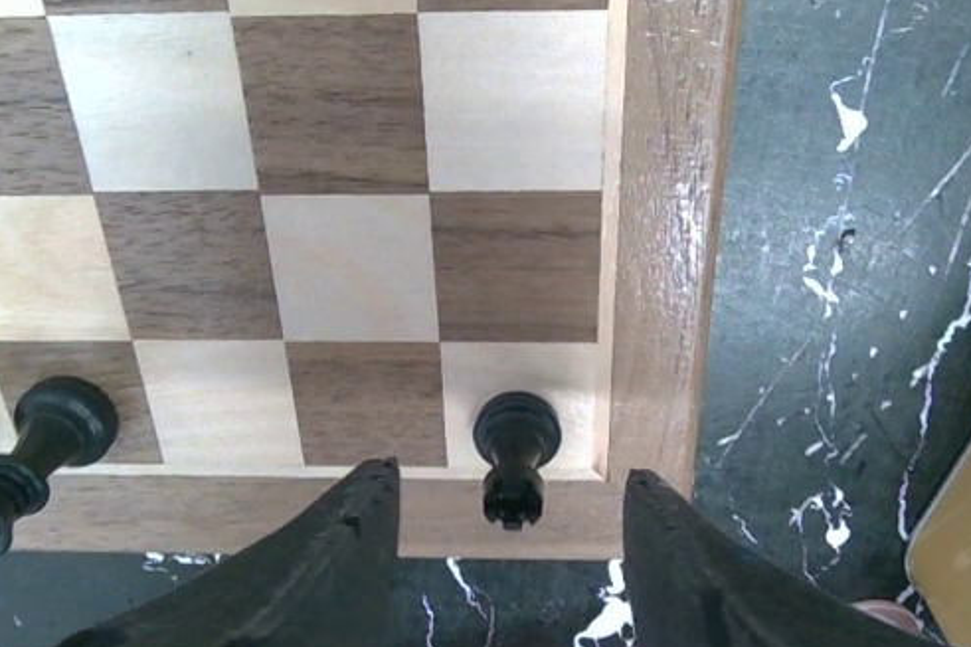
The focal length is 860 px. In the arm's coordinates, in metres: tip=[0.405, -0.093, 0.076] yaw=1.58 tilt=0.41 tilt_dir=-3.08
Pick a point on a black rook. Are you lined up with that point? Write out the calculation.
Black rook: at (515, 454)
Spot straight below the gripper: (507, 470)
Gap right in the image ≈ 0.001 m
Gap up in the image ≈ -0.004 m
Image right, in the arm's axes = (cos(yaw), sin(yaw)) = (cos(1.58), sin(1.58)) = (-0.009, 1.000)
Image up, in the arm's axes = (-sin(yaw), cos(yaw)) = (-1.000, -0.009)
Move = gap right × image right + gap up × image up = 0.001 × (-0.009, 1.000) + (-0.004) × (-1.000, -0.009) = (0.004, 0.001) m
Target = tip + move = (0.405, -0.093) + (0.004, 0.001) = (0.409, -0.092) m
Distance to move = √(0.004² + 0.001²) = 0.004 m
Lined up (within 0.02 m)? 0.004 < 0.02, so yes
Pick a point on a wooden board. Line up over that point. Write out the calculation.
Wooden board: at (212, 157)
Spot straight below the gripper: (507, 470)
Gap right in the image ≈ -0.053 m
Gap up in the image ≈ 0.050 m
Image right, in the arm's axes = (cos(yaw), sin(yaw)) = (cos(1.58), sin(1.58)) = (-0.009, 1.000)
Image up, in the arm's axes = (-sin(yaw), cos(yaw)) = (-1.000, -0.009)
Move = gap right × image right + gap up × image up = -0.053 × (-0.009, 1.000) + 0.050 × (-1.000, -0.009) = (-0.050, -0.053) m
Target = tip + move = (0.405, -0.093) + (-0.050, -0.053) = (0.355, -0.146) m
Distance to move = √((-0.050)² + (-0.053)²) = 0.073 m
Lined up to begin with (within 0.02 m)? 0.073 ≥ 0.02, so no
